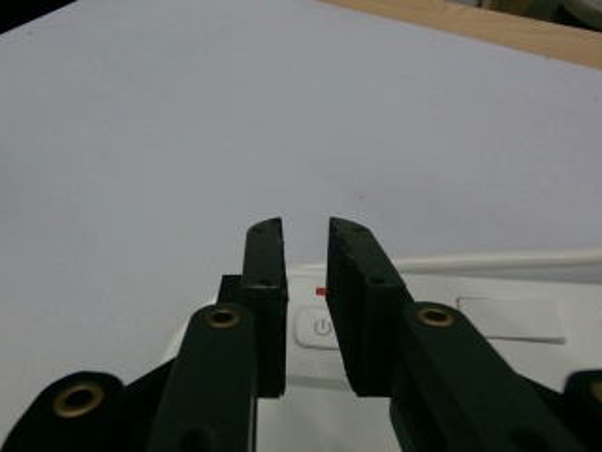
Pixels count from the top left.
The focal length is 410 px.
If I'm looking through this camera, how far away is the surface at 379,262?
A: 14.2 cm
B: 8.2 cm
B
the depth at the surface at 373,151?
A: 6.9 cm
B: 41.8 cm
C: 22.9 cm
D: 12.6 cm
C
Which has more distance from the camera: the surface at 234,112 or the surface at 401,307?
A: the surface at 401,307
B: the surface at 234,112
B
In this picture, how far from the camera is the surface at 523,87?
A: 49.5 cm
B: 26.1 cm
B
